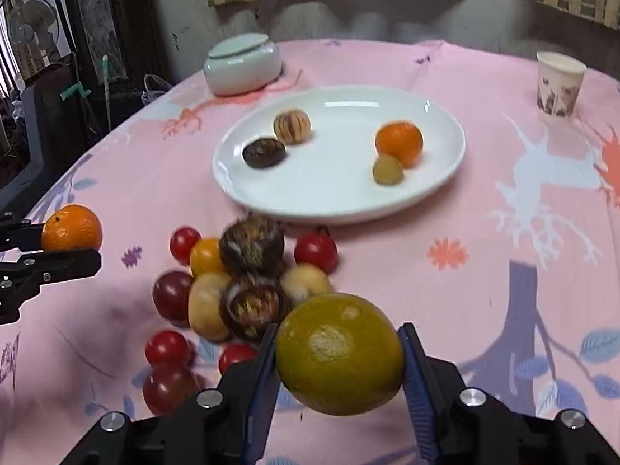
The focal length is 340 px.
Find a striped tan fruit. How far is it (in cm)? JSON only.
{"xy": [292, 124], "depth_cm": 35.4}
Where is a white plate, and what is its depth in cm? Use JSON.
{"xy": [324, 182], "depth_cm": 32.6}
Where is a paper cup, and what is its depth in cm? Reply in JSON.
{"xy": [560, 74], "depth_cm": 32.7}
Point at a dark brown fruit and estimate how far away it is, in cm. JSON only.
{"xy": [264, 152], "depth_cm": 33.9}
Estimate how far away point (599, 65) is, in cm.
74.2
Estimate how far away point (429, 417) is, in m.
0.072
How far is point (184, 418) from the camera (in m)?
0.065
